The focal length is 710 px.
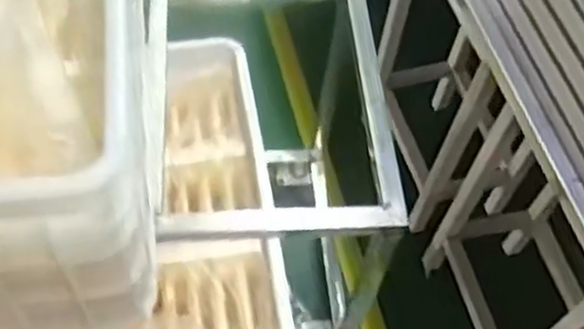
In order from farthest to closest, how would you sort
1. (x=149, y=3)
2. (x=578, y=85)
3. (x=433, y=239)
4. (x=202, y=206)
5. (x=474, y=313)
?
1. (x=433, y=239)
2. (x=474, y=313)
3. (x=202, y=206)
4. (x=149, y=3)
5. (x=578, y=85)

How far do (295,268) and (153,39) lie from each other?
1.971ft

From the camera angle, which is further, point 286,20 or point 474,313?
point 286,20

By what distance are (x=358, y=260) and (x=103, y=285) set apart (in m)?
0.77

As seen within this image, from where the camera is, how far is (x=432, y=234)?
143.8cm

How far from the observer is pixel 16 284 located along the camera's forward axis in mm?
635

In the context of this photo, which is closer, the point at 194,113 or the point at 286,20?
the point at 194,113

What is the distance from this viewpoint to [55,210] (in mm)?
508

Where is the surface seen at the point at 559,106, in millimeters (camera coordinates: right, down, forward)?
(242, -54, 680)

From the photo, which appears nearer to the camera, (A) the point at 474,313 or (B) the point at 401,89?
(A) the point at 474,313

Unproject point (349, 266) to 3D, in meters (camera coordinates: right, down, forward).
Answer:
(0.104, 0.187, 1.343)

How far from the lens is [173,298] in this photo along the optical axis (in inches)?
39.84

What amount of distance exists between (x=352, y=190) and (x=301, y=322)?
326mm

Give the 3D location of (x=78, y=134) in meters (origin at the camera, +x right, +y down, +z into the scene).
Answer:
(-0.178, -0.025, 0.577)

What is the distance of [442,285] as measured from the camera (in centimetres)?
139.6

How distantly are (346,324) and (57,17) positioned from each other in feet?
2.51

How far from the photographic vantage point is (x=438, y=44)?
60.40 inches

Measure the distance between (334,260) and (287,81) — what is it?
0.50 m

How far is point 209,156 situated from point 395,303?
1.932 ft

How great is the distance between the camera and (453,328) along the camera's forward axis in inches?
54.35

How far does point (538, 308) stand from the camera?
1.47 metres

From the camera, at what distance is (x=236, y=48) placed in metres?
1.17

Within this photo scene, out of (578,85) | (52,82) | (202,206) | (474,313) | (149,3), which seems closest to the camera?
(52,82)
